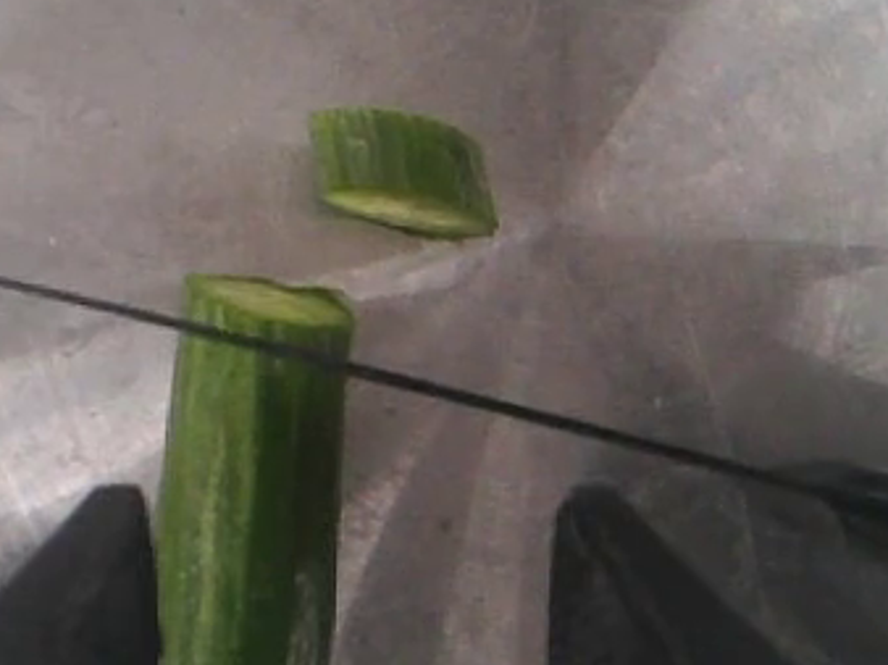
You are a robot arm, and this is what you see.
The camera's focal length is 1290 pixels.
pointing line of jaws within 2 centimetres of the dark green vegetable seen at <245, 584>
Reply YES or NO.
NO.
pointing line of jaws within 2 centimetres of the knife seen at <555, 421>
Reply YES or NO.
NO.
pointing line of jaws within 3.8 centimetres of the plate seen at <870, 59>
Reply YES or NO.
NO.
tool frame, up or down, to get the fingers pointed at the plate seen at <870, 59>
up
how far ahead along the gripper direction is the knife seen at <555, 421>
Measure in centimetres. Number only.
7.5
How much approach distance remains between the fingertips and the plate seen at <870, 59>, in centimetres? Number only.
11.2
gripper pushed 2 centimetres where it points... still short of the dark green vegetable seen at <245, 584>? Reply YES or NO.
YES.
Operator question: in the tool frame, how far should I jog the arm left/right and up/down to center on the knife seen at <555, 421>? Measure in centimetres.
right 3.1; down 2.5
